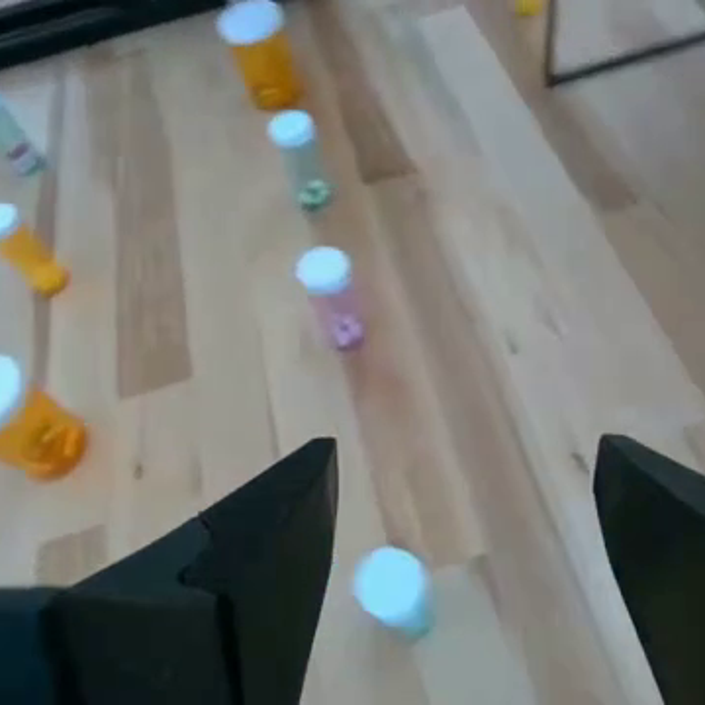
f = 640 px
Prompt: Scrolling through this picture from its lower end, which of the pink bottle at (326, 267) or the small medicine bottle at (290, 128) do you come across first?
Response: the pink bottle

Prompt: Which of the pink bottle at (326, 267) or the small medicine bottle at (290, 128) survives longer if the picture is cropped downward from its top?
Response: the pink bottle

